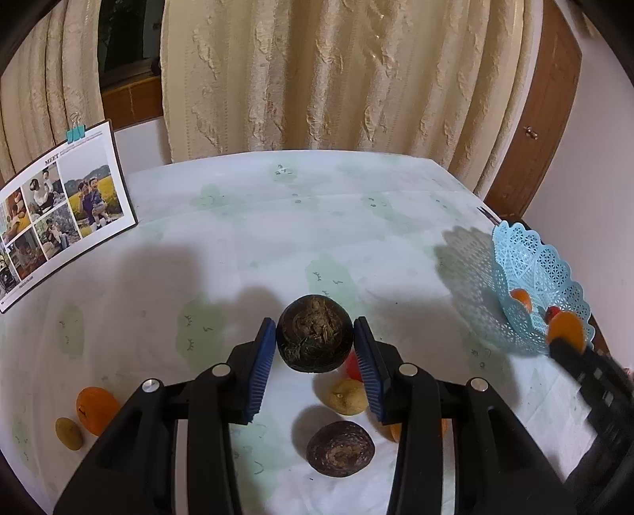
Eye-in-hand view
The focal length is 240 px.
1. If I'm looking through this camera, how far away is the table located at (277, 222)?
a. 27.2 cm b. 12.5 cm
a
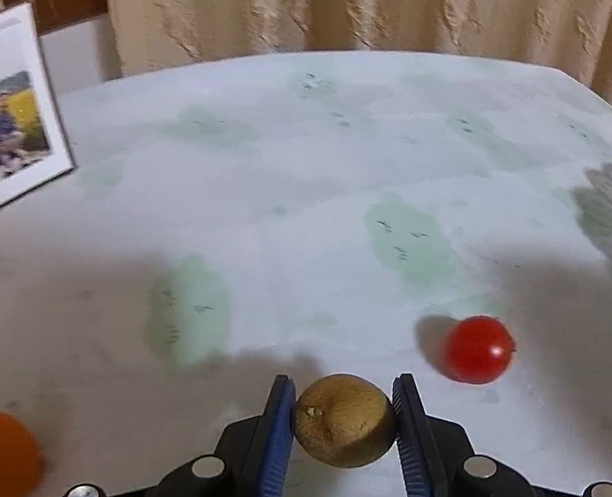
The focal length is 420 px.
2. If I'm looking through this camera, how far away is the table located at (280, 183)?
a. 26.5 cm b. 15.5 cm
a
